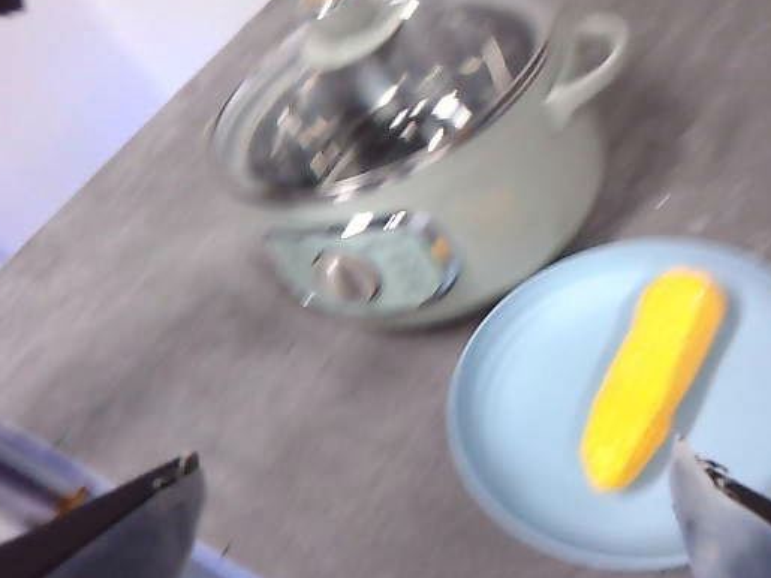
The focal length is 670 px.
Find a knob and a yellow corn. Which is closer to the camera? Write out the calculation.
Knob: pixel (346, 276), depth: about 39.5 cm
Yellow corn: pixel (681, 306), depth: about 35.4 cm
Depths: 35.4 < 39.5
Closer to the camera: yellow corn
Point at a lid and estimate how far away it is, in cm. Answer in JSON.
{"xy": [389, 72], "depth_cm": 51.0}
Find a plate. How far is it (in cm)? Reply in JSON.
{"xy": [765, 409], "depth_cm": 34.0}
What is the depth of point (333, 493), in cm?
41.1
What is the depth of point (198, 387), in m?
0.518
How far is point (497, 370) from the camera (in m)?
0.410
